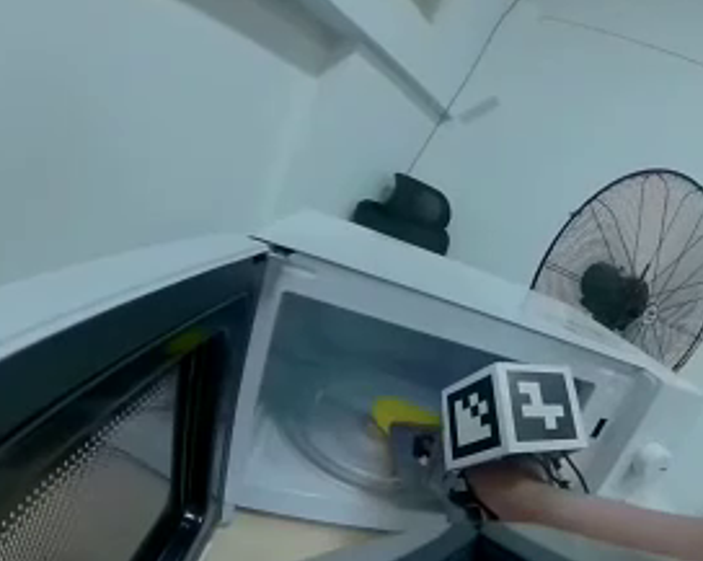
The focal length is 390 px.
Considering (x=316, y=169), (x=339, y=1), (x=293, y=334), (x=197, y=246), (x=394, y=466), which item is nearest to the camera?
(x=197, y=246)

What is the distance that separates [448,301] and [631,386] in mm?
206

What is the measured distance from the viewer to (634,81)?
128.0 cm

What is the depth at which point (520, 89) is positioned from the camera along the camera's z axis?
1.56 m

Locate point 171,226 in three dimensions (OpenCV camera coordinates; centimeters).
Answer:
(-50.6, -15.7, 112.6)

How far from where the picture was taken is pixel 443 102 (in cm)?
159.6

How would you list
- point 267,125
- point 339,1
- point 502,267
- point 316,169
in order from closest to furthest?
point 339,1 < point 267,125 < point 316,169 < point 502,267

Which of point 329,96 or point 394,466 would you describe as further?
point 329,96

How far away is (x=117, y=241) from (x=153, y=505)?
956mm

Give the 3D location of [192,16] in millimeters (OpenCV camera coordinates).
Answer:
(-413, -638, 904)

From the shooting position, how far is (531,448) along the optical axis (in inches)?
8.38

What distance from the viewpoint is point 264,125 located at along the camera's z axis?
4.005 feet

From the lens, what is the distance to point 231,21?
984 millimetres

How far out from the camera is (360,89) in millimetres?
1312

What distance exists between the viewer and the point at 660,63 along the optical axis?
1.22 metres

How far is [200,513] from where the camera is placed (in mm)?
263

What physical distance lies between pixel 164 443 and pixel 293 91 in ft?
4.02

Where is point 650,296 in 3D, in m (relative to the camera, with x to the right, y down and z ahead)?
(0.855, 0.022, 0.918)

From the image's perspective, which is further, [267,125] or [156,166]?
[267,125]

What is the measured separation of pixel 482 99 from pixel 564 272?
40.42 inches

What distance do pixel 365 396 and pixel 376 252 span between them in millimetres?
228

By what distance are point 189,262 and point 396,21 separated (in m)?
1.33

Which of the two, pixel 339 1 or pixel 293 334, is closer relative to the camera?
pixel 293 334
